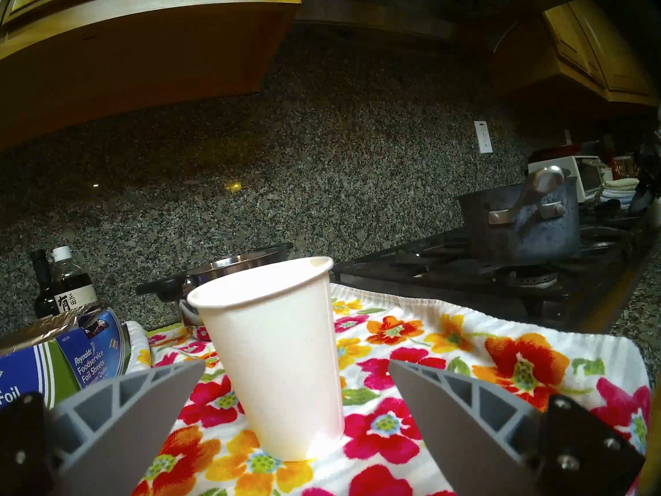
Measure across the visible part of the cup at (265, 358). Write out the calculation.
Actual size ≈ 12.6 cm
Edges: (259, 267), (272, 457)
Size in pixels = √((272 − 259)² + (457 − 267)²) = 190 px
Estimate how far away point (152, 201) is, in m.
0.556
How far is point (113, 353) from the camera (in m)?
0.308
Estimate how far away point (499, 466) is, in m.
0.054
